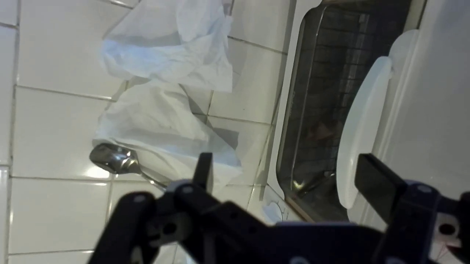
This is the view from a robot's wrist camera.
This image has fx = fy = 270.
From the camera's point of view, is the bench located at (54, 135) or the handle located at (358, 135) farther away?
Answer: The bench.
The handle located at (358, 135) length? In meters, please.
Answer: Approximately 0.140m.
